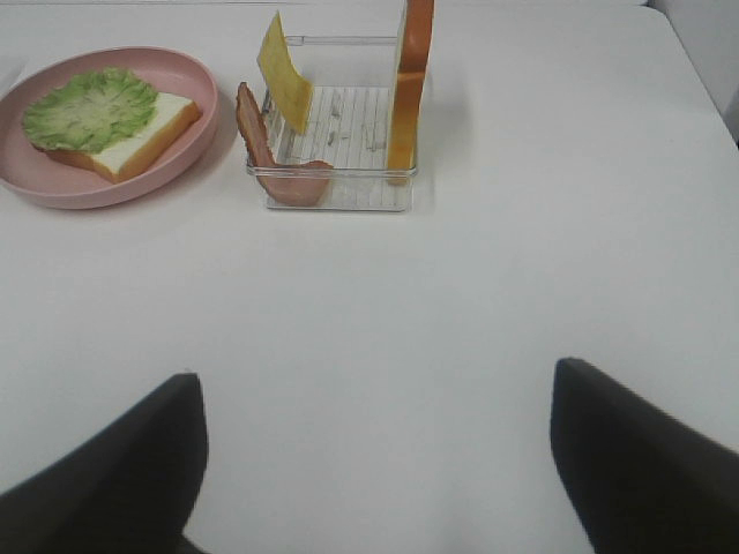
What is the projected distance from the fingertips to the bread slice at 124,161 along the approach direction? A rough figure will do. Answer in a sentence.
Answer: Along where the gripper points, the separation between its tips and the bread slice at 124,161 is 38cm.
Please estimate the fingertips' distance from the brown bacon strip at 291,191. A rough figure will do. Answer in a sentence.
Answer: Measured at the fingertips, my distance to the brown bacon strip at 291,191 is 36cm.
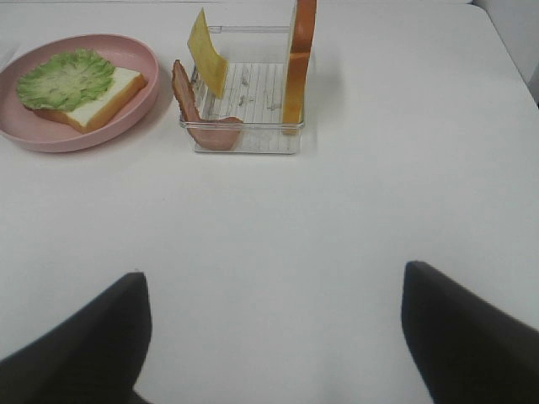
What is the projected distance from the fingertips to the bread slice at 93,115 along the approach direction? A rough figure will do. Answer in a sentence.
Answer: Along where the gripper points, the separation between its tips and the bread slice at 93,115 is 38cm.
Please estimate the fingertips' distance from the brown bacon strip at 214,139. A rough figure will do. Answer in a sentence.
Answer: Measured at the fingertips, my distance to the brown bacon strip at 214,139 is 36cm.
